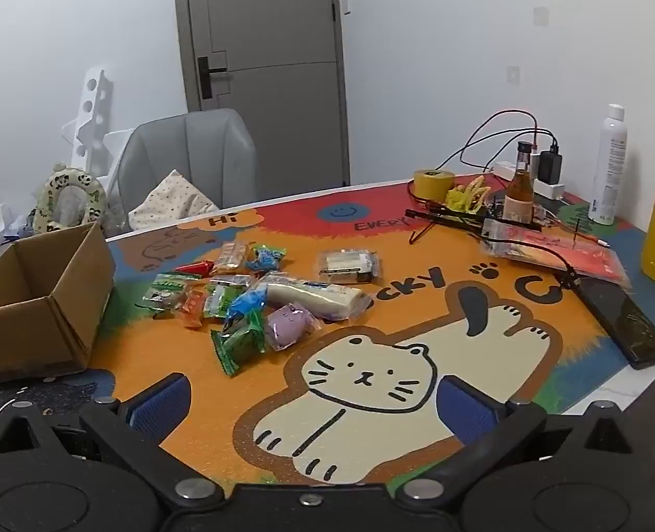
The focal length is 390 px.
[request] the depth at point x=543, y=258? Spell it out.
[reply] forty-five centimetres
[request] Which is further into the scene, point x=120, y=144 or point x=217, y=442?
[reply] point x=120, y=144
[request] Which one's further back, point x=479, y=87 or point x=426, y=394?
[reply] point x=479, y=87
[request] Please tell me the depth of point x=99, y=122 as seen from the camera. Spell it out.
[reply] one hundred sixty-five centimetres
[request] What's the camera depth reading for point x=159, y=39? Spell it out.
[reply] one hundred sixty centimetres
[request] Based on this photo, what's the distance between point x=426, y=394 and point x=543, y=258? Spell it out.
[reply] twenty-eight centimetres
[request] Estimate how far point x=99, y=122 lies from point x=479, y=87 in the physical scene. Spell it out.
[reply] one hundred seventy-five centimetres
